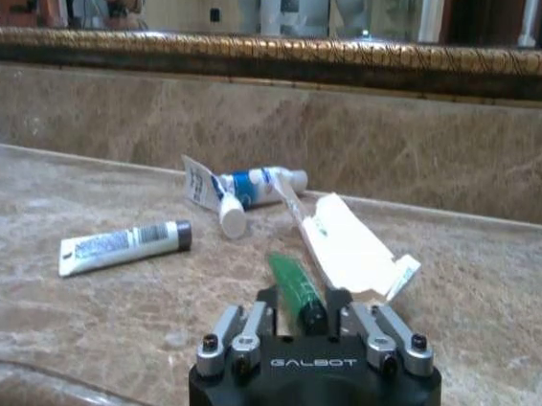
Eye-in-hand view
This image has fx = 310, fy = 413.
1. How far is the point at (264, 322) from the point at (198, 64)? I need it in m.
Approx. 0.440 meters.
2. Distance of the point at (449, 376) from the lens? I need it in m.
Approx. 0.204 meters.
3. what is distance of the point at (198, 64) to the camera
I need it in m.
Approx. 0.522 meters.
4. Of the point at (122, 265) and the point at (420, 310), which lies nearer to the camera?
The point at (420, 310).
5. depth of the point at (264, 322)
I need it in m.
Approx. 0.158 meters.
6. Let me know the depth of the point at (434, 95). I need it in m.
Approx. 0.437 meters.
7. camera to the point at (472, 279) distance pls
I need it in m.
Approx. 0.304 meters.
